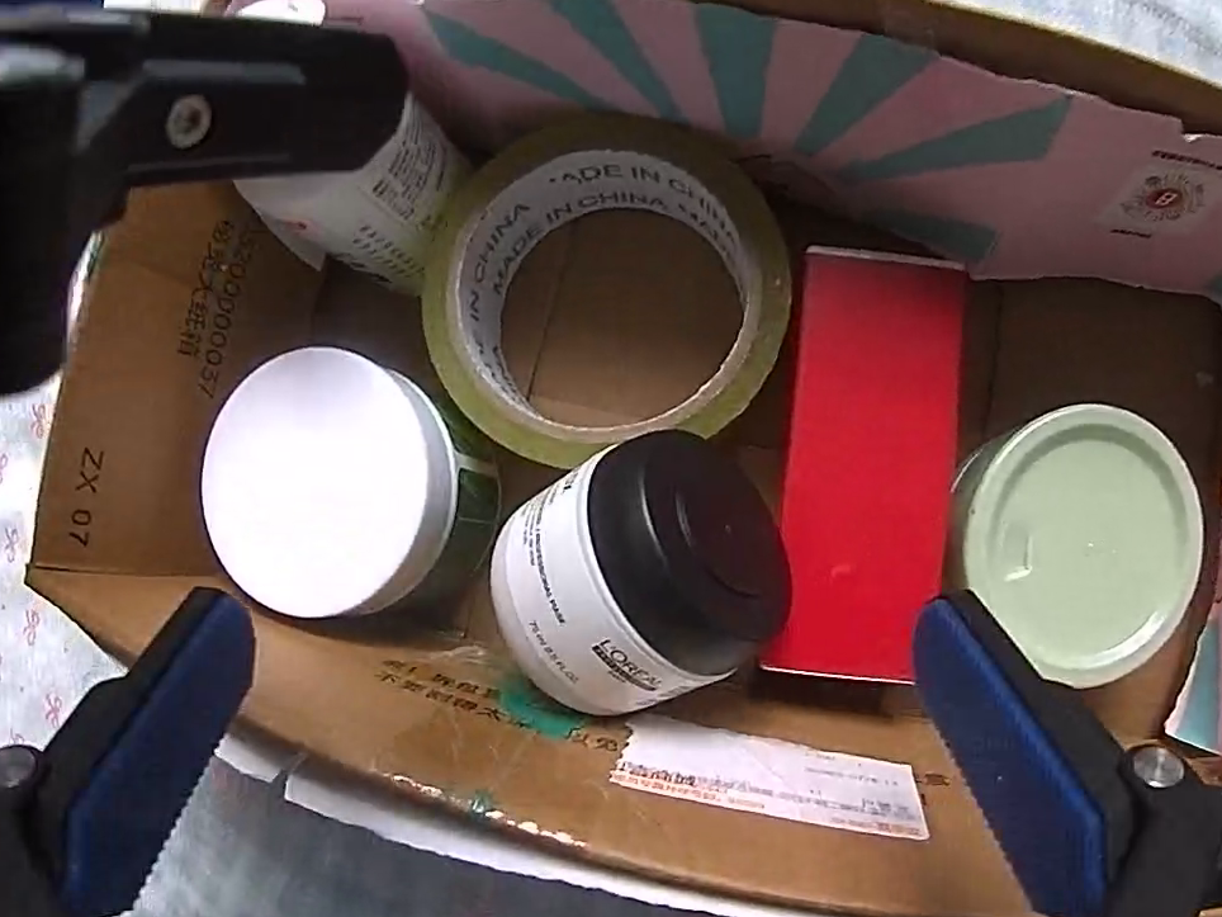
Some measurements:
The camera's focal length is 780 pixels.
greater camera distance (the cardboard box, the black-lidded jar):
cardboard box
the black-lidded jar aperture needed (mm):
61
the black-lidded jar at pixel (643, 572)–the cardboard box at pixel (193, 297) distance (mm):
142
